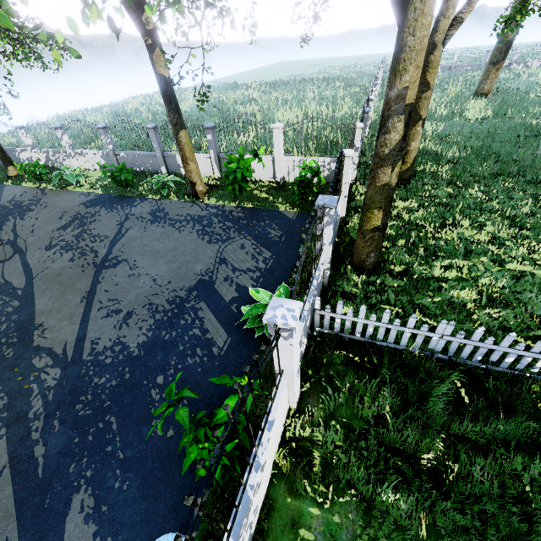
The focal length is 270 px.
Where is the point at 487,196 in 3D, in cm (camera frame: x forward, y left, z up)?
(990, -793, 271)

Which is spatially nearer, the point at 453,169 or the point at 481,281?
the point at 481,281

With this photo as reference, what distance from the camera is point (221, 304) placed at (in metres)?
7.24

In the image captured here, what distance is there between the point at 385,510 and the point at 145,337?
5.72 metres

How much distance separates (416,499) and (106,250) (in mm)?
10642

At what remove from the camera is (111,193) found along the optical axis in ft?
45.4

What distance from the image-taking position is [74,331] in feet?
22.7

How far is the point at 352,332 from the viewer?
6.25 m

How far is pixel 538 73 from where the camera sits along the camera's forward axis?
97.2ft

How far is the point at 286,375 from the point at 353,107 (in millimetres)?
23519

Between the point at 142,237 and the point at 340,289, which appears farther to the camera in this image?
the point at 142,237

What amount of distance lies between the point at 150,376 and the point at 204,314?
6.18 ft

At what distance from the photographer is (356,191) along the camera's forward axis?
1074 cm

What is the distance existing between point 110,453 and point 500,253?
10.1 metres

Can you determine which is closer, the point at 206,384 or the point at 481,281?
the point at 206,384

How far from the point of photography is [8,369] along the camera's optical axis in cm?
618

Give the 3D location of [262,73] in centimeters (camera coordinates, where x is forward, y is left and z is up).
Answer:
(6094, 181, 4427)

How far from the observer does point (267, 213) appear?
10914 millimetres

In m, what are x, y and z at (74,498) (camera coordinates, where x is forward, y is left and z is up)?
(4.27, 3.09, -3.60)

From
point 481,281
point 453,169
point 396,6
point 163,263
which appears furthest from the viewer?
point 453,169

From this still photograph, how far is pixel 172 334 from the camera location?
21.7ft

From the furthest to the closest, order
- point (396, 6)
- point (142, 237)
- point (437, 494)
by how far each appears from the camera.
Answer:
1. point (142, 237)
2. point (396, 6)
3. point (437, 494)

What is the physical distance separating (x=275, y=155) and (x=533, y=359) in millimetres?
10988
